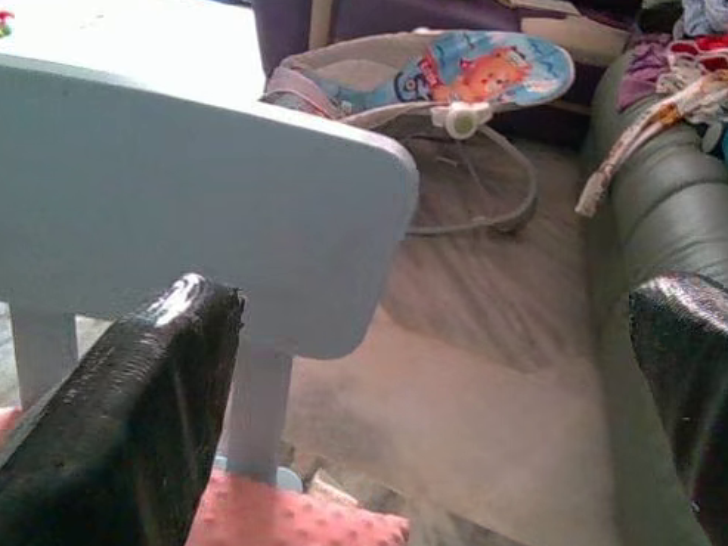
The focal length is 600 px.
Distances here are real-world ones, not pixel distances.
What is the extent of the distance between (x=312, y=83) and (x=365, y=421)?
83.7 centimetres

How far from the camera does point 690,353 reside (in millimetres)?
83

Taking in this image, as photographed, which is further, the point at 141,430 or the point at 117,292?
the point at 117,292

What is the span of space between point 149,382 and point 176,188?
0.395 meters

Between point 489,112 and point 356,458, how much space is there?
74.1cm

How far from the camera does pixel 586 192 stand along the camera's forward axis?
115.9 cm

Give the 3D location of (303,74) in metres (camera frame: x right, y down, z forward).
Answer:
(-0.144, -0.486, 1.466)

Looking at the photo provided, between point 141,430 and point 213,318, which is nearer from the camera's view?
point 141,430

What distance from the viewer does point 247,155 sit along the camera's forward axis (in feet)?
1.393

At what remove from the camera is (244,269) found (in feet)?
1.548

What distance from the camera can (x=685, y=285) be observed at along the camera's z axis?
0.091 m

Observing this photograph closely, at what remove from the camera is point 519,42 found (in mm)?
1455

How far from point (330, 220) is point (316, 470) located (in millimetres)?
624

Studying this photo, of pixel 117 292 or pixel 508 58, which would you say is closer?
pixel 117 292

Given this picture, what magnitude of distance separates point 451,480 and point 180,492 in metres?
0.961

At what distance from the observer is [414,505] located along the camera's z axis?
939 millimetres

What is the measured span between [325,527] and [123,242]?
11.50 inches

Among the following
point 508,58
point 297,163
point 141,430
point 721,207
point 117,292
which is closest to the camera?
point 141,430

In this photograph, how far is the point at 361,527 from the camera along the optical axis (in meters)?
0.542

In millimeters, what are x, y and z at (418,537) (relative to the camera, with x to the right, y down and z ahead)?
(84, 398, 906)

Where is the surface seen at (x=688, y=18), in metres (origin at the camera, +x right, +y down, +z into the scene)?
(0.679, -0.532, 1.199)

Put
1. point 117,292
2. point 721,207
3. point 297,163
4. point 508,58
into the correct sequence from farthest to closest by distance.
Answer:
point 508,58
point 721,207
point 117,292
point 297,163

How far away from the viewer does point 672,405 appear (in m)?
0.089
